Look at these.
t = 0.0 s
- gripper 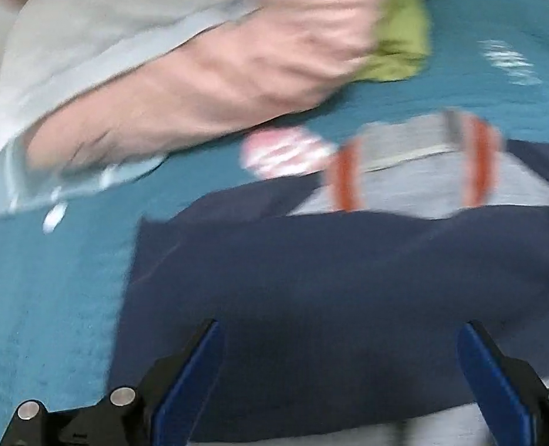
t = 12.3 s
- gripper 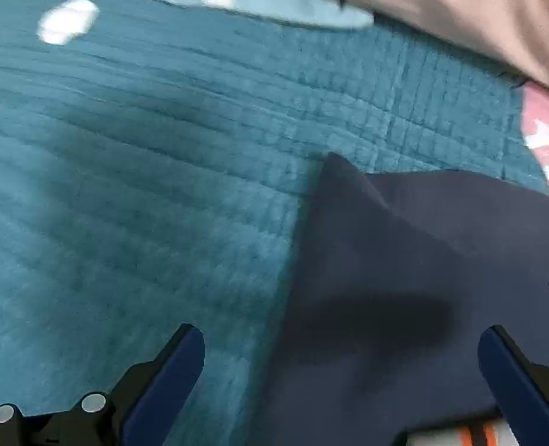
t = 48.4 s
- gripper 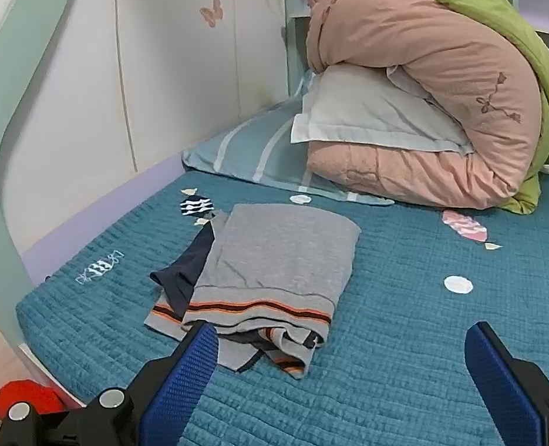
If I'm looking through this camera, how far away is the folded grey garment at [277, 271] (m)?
Roughly 0.476 m.
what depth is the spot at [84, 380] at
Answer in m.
Roughly 0.373 m.
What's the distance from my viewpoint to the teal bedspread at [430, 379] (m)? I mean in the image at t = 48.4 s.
Roughly 0.337 m.
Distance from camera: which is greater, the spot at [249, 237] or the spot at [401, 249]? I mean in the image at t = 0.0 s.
The spot at [249, 237].
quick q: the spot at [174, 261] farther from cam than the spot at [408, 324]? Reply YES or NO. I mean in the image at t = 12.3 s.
YES.
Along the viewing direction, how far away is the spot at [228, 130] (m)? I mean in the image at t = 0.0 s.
Roughly 0.346 m.
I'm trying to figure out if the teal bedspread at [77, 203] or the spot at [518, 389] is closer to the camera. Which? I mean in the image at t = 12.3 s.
The spot at [518, 389].
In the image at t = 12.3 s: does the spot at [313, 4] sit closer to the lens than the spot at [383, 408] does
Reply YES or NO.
NO.
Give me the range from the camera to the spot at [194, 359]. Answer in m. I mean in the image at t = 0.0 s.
Roughly 0.091 m.
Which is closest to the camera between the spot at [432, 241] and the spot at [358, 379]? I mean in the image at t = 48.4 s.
The spot at [358, 379].
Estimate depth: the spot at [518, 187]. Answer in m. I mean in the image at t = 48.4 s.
Roughly 0.548 m.
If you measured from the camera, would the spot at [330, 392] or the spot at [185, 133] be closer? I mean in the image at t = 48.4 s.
The spot at [330, 392].
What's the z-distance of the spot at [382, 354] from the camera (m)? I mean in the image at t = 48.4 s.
Roughly 0.381 m.
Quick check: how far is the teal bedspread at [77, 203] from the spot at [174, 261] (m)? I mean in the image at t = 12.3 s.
Roughly 0.059 m.
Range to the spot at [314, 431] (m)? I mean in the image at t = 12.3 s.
Roughly 0.131 m.
